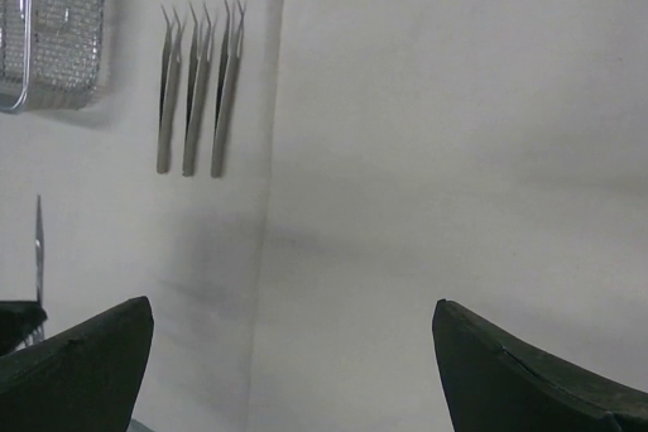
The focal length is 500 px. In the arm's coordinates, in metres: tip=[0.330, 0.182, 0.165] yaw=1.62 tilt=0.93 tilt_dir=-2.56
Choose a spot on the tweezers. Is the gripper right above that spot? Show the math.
Tweezers: pixel (204, 30)
Spot straight below the gripper: (452, 258)
Gap right in the picture ≈ -0.177 m
Gap up in the picture ≈ 0.148 m
Picture right, in the arm's axes = (cos(yaw), sin(yaw)) = (cos(1.62), sin(1.62)) = (-0.049, 0.999)
Picture up, in the arm's axes = (-sin(yaw), cos(yaw)) = (-0.999, -0.049)
Move = gap right × picture right + gap up × picture up = -0.177 × (-0.049, 0.999) + 0.148 × (-0.999, -0.049) = (-0.139, -0.184) m
Target = tip + move = (0.330, 0.182) + (-0.139, -0.184) = (0.191, -0.002) m
Length of the move = √((-0.139)² + (-0.184)²) = 0.231 m
Lined up (within 0.02 m)? 0.231 ≥ 0.02, so no
